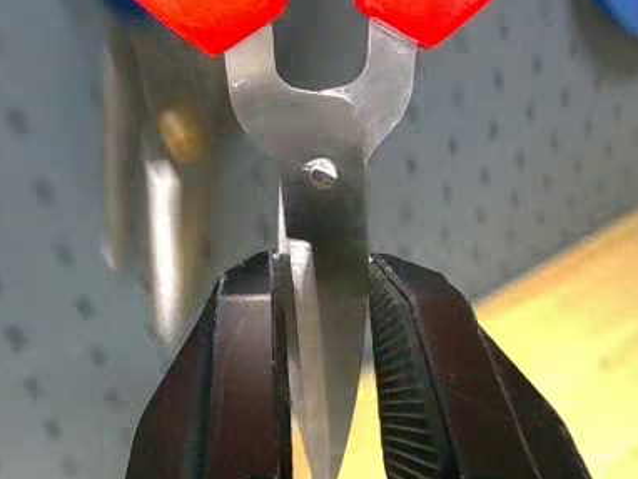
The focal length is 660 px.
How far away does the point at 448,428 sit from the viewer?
66 millimetres

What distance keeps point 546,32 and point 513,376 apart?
26.2 cm

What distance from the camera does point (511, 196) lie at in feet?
1.14

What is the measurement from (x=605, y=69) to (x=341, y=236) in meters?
0.29

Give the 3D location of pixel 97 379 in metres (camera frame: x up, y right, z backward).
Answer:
(-0.055, -0.086, -0.250)

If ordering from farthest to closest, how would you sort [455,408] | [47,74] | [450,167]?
1. [450,167]
2. [47,74]
3. [455,408]

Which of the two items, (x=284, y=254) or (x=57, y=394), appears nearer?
(x=284, y=254)

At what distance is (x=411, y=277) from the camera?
92mm

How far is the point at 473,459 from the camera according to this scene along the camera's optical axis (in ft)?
0.21

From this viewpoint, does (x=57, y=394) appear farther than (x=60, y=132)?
Yes

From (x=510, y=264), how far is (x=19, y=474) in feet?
0.87

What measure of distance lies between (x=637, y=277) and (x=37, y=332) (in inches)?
12.33

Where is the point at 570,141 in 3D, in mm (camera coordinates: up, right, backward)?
(52, 131, -354)

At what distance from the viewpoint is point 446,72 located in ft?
0.91

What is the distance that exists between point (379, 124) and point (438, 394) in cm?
4.5

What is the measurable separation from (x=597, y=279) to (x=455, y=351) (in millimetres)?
332

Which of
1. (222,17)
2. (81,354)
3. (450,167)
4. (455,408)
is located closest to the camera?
(455,408)

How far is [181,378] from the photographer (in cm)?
7.2

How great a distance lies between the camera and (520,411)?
0.230 feet

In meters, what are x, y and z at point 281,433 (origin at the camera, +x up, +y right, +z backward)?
(-0.019, -0.004, -0.065)

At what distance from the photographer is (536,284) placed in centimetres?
37.4

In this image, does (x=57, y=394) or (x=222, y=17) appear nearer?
(x=222, y=17)

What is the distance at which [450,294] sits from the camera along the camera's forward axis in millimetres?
86
